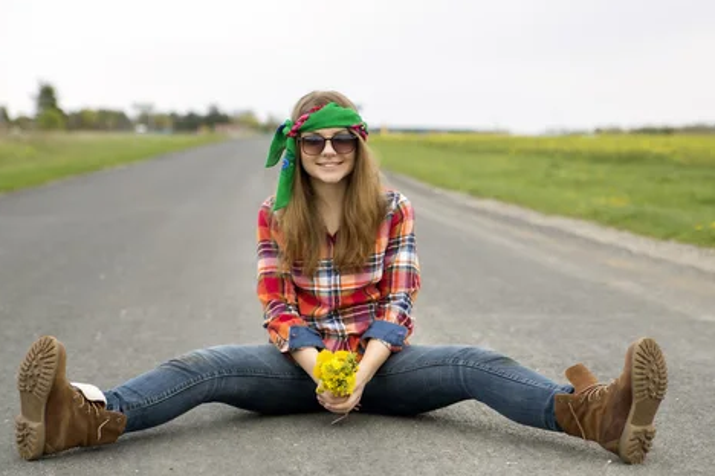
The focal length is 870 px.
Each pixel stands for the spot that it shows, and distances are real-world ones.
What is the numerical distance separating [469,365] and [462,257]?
5846 millimetres

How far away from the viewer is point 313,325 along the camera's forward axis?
3715mm

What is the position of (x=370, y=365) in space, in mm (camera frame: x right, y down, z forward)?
(53, 518, 3523)

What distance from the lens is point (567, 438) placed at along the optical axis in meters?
3.51

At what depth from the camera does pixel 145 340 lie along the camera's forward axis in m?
5.47

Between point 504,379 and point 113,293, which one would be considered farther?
point 113,293

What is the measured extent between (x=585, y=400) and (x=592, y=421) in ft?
0.27

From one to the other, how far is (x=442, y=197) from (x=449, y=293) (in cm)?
1068

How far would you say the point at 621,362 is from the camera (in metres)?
4.88

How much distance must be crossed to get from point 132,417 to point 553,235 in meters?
8.85

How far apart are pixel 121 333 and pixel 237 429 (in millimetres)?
2300

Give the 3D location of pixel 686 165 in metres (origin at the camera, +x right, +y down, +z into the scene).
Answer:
(9.70, -2.14, 25.48)

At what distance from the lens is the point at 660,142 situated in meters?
37.3

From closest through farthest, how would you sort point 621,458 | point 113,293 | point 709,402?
point 621,458
point 709,402
point 113,293

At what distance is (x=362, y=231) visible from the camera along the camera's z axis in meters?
3.64

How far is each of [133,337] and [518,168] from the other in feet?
72.3

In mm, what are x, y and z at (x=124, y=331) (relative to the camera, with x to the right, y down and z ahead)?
(-1535, 619, 5738)

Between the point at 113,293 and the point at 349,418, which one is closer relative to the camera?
the point at 349,418

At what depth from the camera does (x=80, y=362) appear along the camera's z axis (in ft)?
16.1

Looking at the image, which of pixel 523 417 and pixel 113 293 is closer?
pixel 523 417

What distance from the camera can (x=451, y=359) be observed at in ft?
11.7

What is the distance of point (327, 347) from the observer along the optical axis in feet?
12.0

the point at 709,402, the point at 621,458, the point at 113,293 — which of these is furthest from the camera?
the point at 113,293
